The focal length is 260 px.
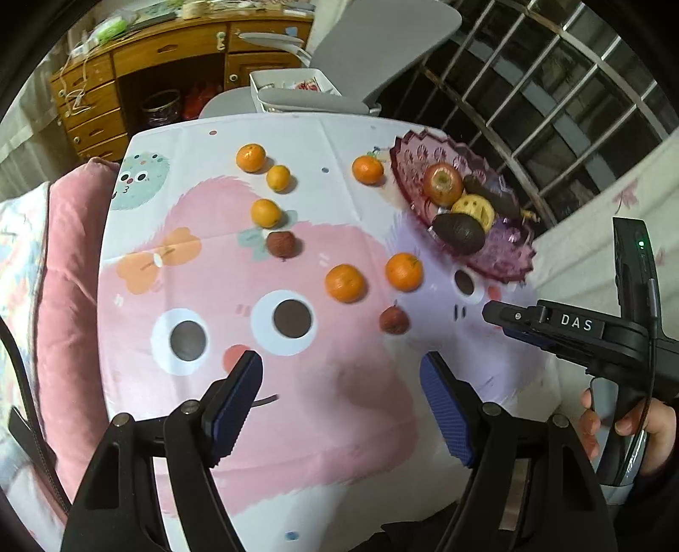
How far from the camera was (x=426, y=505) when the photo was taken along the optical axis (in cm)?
22.2

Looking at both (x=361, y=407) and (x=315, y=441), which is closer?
(x=315, y=441)

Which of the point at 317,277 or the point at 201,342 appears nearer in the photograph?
the point at 201,342

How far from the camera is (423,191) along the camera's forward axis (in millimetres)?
388

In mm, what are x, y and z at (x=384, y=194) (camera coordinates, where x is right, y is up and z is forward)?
(70, 140, 368)

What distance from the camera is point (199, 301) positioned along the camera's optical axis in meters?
0.246

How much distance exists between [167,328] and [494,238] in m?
0.481

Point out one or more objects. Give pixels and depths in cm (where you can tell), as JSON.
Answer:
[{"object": "grey office chair", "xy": [340, 63], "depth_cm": 56.6}, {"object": "red apple", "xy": [441, 184], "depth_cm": 34.2}, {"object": "yellow fruit", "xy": [473, 209], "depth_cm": 32.8}, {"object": "purple scalloped plate", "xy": [497, 254], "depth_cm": 35.7}, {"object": "dark avocado", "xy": [459, 233], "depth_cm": 30.3}, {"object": "wooden desk", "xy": [140, 68]}]

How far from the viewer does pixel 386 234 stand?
1.115ft

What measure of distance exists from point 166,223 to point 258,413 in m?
0.244

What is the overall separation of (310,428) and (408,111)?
0.968 meters

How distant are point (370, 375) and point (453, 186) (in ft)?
0.946

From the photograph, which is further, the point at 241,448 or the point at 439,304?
the point at 439,304

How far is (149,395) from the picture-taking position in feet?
0.644

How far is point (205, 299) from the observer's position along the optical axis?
9.77 inches

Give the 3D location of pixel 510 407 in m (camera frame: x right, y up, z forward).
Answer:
(0.259, -0.179, 0.298)

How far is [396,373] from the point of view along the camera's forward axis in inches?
10.79

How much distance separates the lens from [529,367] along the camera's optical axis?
0.333 metres
